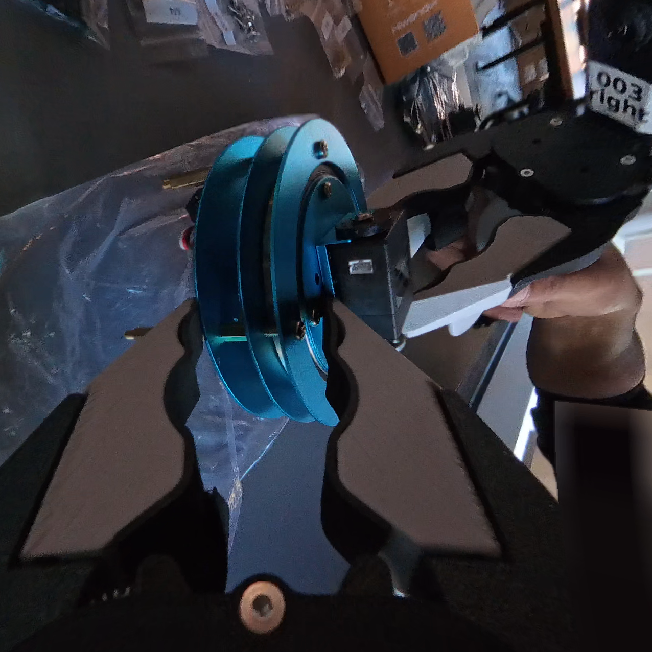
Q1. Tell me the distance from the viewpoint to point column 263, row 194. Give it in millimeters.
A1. approx. 131 millimeters

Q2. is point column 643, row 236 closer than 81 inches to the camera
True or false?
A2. false

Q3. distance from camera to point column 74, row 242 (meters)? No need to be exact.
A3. approx. 0.16 meters

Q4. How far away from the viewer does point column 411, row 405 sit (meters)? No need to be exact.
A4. approx. 0.09 meters

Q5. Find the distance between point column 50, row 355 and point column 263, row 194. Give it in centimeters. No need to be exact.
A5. approx. 11 centimeters

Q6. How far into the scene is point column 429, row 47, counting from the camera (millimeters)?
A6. approx. 395 millimeters

